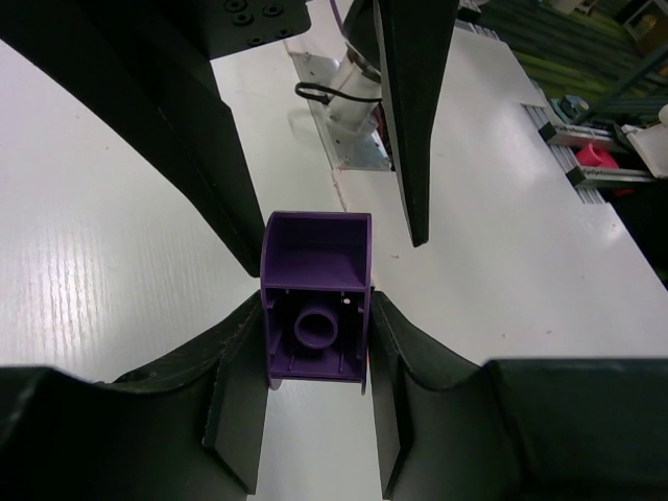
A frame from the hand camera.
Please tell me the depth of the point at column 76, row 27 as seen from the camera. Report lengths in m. 0.078 m.
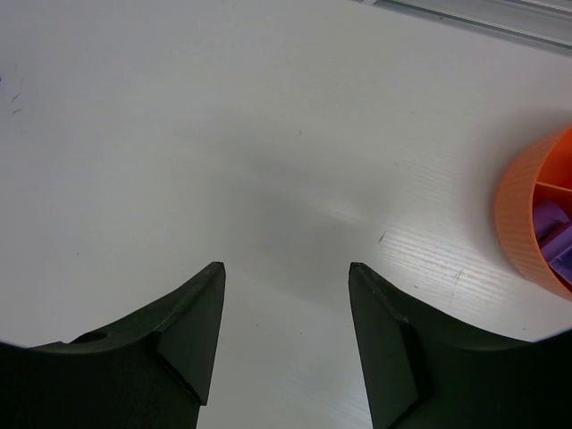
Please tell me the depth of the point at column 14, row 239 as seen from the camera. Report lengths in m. 0.433 m.
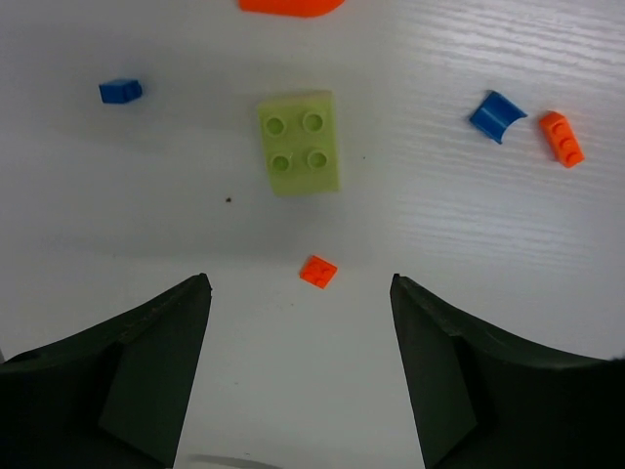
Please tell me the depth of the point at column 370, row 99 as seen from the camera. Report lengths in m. 0.170 m.
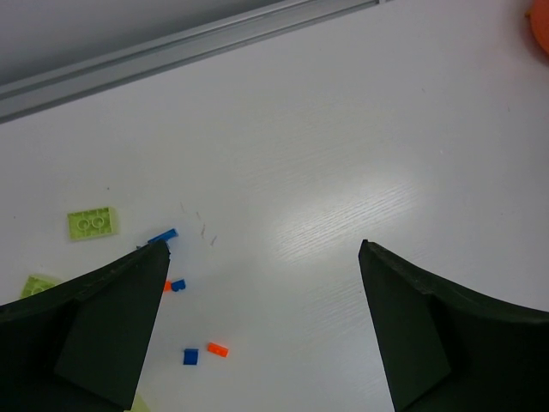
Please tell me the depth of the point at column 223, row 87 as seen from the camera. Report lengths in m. 0.444 m.
